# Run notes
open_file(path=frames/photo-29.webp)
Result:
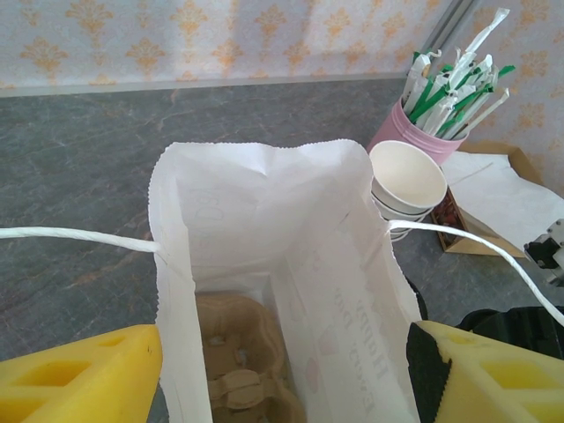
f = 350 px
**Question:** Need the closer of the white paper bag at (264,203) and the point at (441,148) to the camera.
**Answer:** white paper bag at (264,203)

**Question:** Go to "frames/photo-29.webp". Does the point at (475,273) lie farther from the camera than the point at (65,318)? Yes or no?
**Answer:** yes

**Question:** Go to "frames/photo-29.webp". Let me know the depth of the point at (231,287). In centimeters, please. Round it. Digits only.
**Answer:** 39

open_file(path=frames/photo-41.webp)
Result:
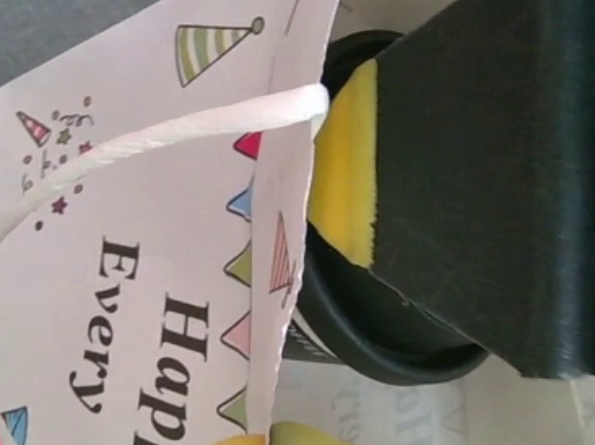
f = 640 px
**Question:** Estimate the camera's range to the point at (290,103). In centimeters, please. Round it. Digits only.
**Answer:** 9

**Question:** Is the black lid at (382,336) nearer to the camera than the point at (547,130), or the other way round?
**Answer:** point at (547,130)

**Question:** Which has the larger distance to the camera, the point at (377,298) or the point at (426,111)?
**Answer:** point at (377,298)

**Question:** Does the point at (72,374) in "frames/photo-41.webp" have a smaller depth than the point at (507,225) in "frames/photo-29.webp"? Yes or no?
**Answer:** yes

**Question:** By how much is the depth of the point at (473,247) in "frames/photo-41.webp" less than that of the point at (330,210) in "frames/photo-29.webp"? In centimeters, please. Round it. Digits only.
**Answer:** 15

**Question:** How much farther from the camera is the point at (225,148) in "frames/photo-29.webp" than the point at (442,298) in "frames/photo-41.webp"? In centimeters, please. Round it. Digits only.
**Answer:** 9

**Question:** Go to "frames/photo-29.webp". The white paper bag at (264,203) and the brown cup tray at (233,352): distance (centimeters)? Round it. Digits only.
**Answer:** 21

